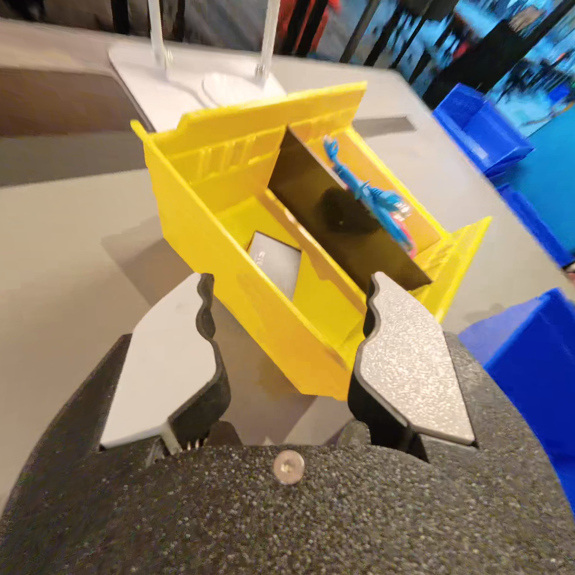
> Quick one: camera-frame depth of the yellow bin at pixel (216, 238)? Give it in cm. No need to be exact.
Estimated at 16 centimetres.
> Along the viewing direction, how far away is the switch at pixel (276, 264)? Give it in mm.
The camera is 241 millimetres from the switch at pixel (276, 264).
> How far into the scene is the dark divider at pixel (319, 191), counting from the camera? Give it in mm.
About 260 millimetres from the camera.
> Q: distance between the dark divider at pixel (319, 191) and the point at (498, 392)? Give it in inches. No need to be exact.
Close to 9 inches.
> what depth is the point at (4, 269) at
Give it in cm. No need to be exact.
About 18 centimetres from the camera.
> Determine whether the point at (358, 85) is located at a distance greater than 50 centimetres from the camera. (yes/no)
No
